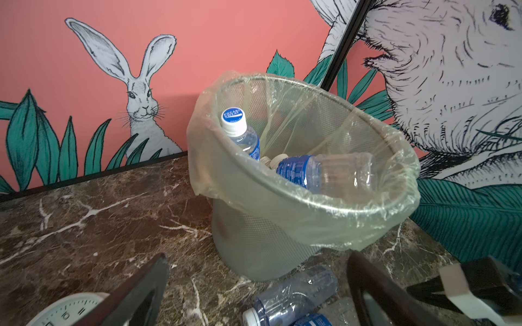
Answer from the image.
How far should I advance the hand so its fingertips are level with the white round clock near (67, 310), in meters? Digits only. 0.071
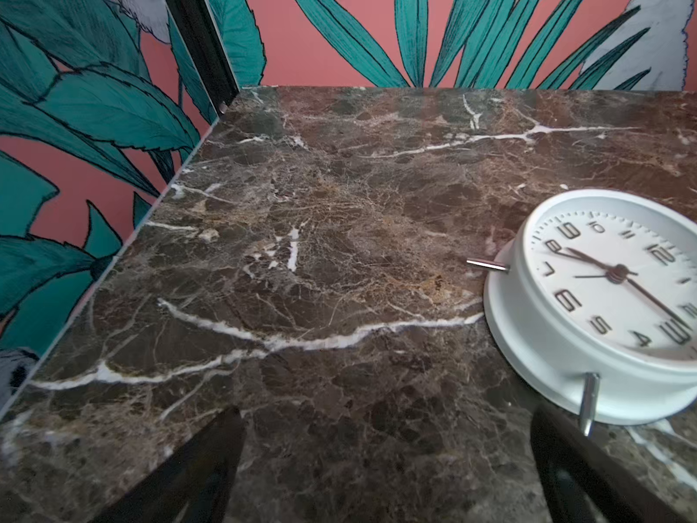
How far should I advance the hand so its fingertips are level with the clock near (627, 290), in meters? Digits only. 0.060
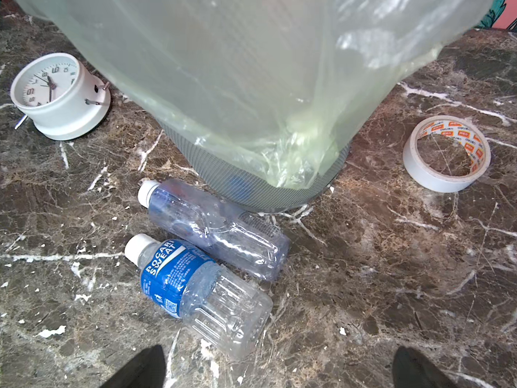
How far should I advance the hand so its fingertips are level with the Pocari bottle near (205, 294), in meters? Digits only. 0.111
